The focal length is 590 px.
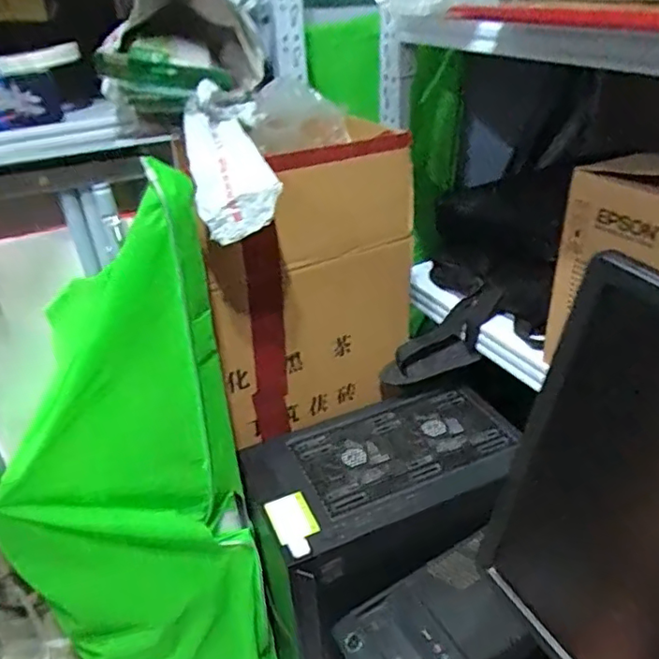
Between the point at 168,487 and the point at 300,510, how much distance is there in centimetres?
16.8

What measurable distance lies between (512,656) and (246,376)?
18.29 inches

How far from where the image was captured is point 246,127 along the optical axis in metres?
0.793

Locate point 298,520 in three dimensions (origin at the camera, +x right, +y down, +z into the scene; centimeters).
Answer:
(-3.9, 23.8, 73.1)

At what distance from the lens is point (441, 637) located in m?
0.684

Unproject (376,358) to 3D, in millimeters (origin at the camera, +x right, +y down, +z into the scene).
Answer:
(73, 44, 909)

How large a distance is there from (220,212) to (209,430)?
0.272 metres

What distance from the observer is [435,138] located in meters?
1.037

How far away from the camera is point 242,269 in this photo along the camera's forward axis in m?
0.735

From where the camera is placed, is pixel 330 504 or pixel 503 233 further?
pixel 503 233

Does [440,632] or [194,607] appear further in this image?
[194,607]

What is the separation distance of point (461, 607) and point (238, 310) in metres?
0.460

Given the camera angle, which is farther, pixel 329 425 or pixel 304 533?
pixel 329 425

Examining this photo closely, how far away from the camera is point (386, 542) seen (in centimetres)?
72.9

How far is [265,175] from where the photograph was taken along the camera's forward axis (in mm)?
637

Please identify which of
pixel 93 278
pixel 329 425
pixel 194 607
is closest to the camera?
pixel 93 278

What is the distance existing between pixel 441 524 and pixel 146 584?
1.273ft

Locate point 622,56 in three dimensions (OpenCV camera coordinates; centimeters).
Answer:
(30.8, -28.7, 61.7)

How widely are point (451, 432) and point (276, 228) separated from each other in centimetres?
39.6

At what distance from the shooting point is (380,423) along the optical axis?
2.911 ft

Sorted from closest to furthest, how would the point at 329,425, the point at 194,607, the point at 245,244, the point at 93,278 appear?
the point at 93,278
the point at 245,244
the point at 194,607
the point at 329,425

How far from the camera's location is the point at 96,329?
24.94 inches

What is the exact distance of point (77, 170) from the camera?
58.9 centimetres
